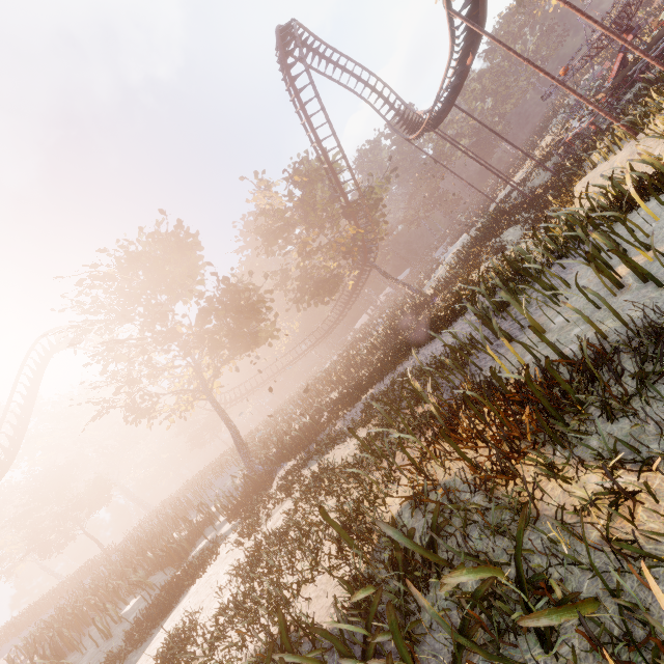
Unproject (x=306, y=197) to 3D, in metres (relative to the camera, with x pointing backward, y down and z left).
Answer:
(-31.33, -12.68, 2.40)

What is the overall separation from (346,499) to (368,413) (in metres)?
4.18

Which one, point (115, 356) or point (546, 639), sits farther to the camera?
point (115, 356)

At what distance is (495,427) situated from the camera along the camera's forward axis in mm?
4699

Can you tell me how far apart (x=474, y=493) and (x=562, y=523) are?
1.18 meters

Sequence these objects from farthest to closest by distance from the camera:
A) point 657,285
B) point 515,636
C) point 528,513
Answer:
1. point 657,285
2. point 528,513
3. point 515,636

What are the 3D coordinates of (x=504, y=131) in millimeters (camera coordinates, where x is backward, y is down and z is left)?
(-59719, -36111, -31072)

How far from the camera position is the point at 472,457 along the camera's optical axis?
15.0 feet

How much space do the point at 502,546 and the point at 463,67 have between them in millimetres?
24569

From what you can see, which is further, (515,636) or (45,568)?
(45,568)

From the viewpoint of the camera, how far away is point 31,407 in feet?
79.5

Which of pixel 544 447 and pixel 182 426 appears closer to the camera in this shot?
pixel 544 447

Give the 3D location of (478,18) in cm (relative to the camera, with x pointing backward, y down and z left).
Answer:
(-1523, -1440, -674)

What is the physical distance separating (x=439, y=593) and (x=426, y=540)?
0.78m

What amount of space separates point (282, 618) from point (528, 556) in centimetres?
277

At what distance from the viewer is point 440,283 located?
25750 millimetres

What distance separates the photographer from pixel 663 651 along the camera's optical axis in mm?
1563

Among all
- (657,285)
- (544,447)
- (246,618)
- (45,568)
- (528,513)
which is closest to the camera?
(528,513)

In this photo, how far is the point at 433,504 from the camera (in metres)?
4.42

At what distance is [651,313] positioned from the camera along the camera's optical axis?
4.02 meters

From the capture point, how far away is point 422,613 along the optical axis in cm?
314

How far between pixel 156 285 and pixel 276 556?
1532 cm

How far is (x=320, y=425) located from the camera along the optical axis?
1547 centimetres
